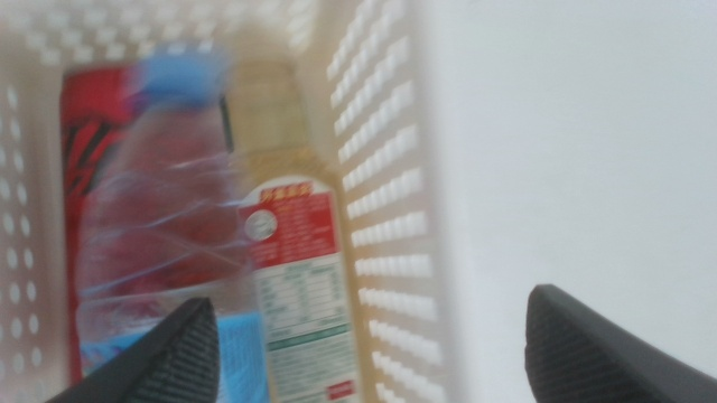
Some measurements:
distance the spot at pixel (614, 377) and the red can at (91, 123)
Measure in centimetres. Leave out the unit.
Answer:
22.4
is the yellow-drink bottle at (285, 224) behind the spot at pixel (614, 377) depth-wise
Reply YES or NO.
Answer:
YES.
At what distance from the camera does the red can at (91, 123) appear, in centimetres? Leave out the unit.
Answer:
22.6
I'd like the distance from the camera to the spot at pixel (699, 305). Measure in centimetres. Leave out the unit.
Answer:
33.0
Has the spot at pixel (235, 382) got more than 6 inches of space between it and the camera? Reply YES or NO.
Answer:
YES.
